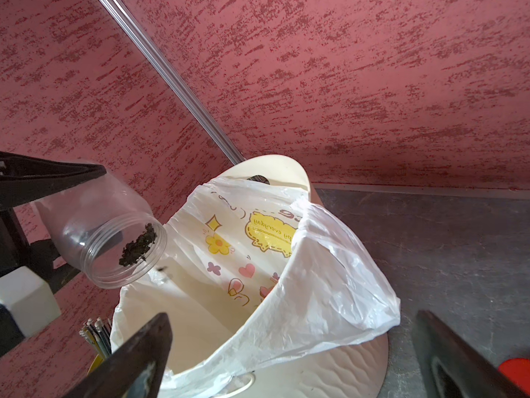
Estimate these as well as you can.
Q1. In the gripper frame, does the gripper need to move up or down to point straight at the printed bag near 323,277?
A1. down

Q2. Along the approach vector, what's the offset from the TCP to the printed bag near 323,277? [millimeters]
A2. 83 millimeters

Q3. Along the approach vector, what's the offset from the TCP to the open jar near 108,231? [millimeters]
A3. 104 millimeters

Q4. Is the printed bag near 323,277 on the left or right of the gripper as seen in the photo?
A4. right

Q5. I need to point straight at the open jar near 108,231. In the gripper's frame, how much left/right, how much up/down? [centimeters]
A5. left by 15.0 centimeters, down by 3.3 centimeters

